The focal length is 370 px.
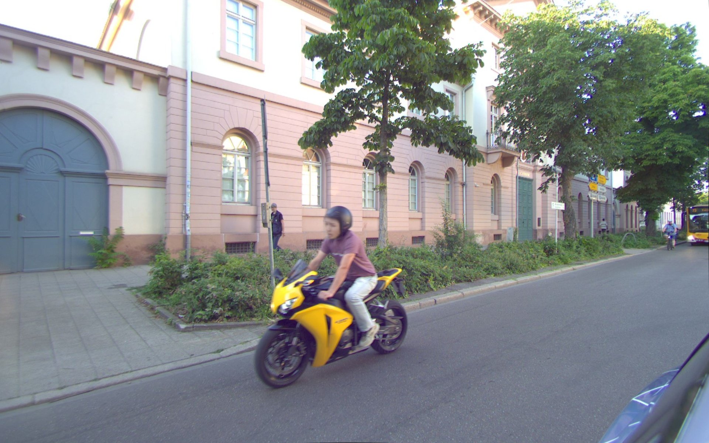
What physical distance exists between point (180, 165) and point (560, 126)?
14.2m

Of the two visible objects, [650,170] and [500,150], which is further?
[650,170]

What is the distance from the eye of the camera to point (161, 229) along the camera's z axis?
10.7 metres

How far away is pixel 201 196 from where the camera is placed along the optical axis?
1103 centimetres

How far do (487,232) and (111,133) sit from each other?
18484 mm

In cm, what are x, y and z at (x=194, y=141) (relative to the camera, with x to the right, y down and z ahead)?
(-461, -216, 1084)

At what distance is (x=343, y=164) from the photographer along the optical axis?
581 inches

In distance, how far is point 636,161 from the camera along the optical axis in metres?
26.0

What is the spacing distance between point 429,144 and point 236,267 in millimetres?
5410

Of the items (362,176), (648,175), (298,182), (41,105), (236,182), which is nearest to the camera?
(41,105)

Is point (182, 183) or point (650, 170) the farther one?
point (650, 170)

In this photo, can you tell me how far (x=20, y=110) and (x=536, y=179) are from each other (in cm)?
2887

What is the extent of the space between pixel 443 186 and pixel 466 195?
209 centimetres

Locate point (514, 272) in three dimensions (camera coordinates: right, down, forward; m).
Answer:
(4.80, 1.54, 10.67)

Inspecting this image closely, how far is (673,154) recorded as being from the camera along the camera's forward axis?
79.5ft

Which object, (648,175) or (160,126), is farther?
(648,175)

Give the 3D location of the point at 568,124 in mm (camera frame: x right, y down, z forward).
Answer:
(9806, -3992, 16467)

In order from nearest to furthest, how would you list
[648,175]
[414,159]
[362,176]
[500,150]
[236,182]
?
[236,182] → [362,176] → [414,159] → [500,150] → [648,175]

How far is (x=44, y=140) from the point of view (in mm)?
9114

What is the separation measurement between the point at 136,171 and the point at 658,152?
100 feet

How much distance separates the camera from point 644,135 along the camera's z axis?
25.6 m

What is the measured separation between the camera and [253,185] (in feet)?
40.9

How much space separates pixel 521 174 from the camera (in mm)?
25948
